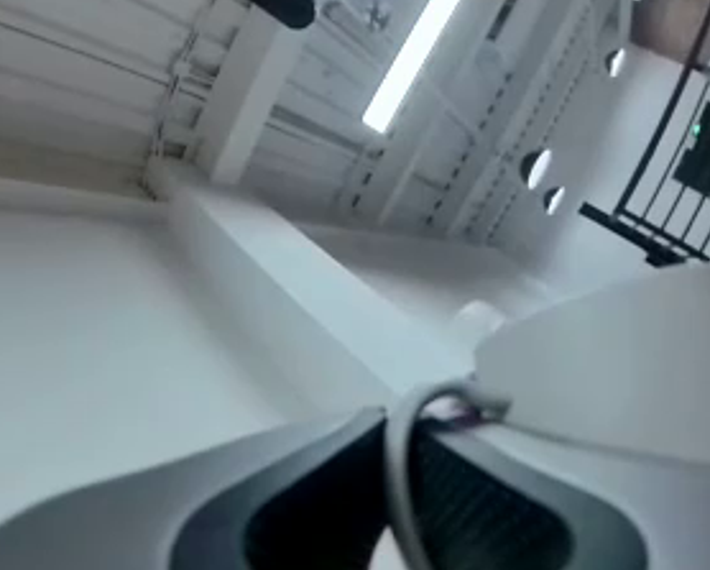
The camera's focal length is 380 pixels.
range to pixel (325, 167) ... 2.96 meters
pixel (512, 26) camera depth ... 3.19 meters
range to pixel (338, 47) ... 2.27 meters
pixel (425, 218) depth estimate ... 4.64 meters
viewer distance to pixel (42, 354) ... 0.88 meters
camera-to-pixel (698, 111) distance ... 3.79 meters
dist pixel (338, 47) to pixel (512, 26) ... 2.21 meters
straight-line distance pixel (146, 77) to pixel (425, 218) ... 3.61 meters
